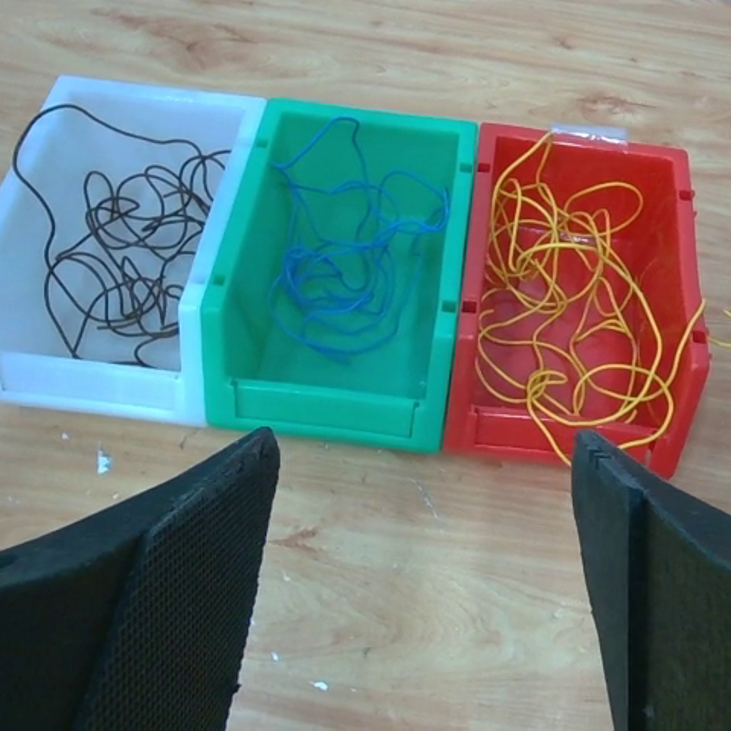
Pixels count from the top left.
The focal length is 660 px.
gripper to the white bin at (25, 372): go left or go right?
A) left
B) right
A)
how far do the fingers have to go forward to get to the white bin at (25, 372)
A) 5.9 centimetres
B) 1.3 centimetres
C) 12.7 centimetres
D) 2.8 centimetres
C)
